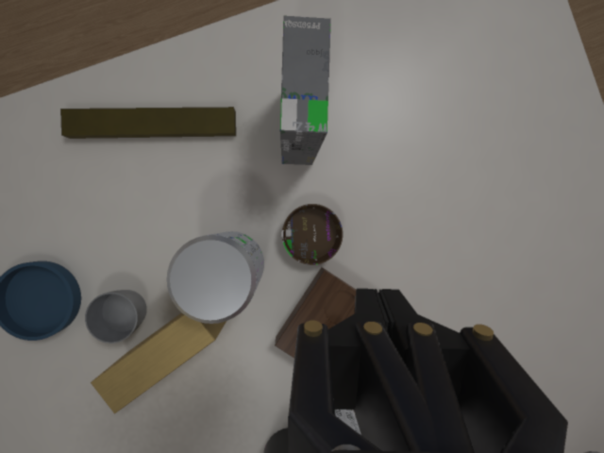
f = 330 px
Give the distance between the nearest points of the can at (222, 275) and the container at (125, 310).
6.7 cm
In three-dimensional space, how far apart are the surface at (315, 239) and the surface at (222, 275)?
14.0 cm
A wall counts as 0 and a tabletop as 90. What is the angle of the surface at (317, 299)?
90 deg
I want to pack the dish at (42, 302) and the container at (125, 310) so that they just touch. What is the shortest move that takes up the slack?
2.5 cm
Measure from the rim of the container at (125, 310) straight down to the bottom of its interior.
2.5 cm
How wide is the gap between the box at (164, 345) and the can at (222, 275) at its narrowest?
0.5 cm
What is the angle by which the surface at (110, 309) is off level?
0 deg
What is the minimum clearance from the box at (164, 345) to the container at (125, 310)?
1.3 cm
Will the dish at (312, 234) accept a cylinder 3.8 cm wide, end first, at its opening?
yes
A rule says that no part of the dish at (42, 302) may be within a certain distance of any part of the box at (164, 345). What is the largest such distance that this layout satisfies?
6.9 cm
